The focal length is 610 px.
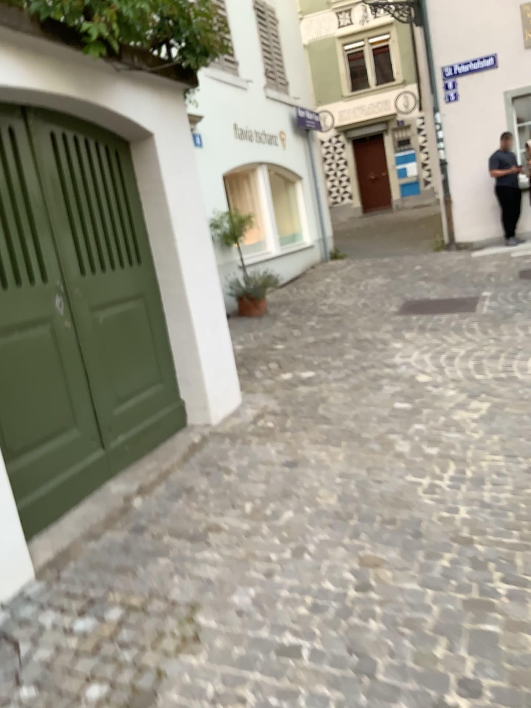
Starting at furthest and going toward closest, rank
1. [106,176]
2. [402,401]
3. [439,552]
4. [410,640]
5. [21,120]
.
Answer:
[402,401] > [106,176] > [21,120] > [439,552] > [410,640]

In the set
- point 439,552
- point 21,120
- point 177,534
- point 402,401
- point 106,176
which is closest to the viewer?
point 439,552

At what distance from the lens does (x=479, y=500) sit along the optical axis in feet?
8.85

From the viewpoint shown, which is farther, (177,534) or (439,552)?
(177,534)

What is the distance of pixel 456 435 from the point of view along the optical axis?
3411 millimetres

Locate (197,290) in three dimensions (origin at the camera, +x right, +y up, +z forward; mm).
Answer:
(-426, 399, 3851)

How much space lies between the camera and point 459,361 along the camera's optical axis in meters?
4.73

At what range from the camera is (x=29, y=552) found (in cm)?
253

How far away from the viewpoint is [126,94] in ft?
11.0

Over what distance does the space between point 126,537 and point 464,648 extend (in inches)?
57.4

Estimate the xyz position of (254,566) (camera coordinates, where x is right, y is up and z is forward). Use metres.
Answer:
(-0.04, -0.82, 2.38)

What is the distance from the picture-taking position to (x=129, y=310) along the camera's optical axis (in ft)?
11.7

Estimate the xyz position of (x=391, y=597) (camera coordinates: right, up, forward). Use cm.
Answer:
(43, -84, 212)

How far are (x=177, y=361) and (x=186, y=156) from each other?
4.24 feet

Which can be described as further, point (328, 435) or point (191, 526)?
point (328, 435)

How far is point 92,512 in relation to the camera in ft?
9.52

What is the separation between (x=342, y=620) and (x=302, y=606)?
0.16 m

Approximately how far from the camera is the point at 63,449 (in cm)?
295

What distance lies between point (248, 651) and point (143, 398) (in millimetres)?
1937

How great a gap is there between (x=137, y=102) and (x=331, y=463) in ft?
7.41

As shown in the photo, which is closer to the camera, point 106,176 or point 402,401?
point 106,176

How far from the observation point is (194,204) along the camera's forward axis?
390cm

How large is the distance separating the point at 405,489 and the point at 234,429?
4.29 ft
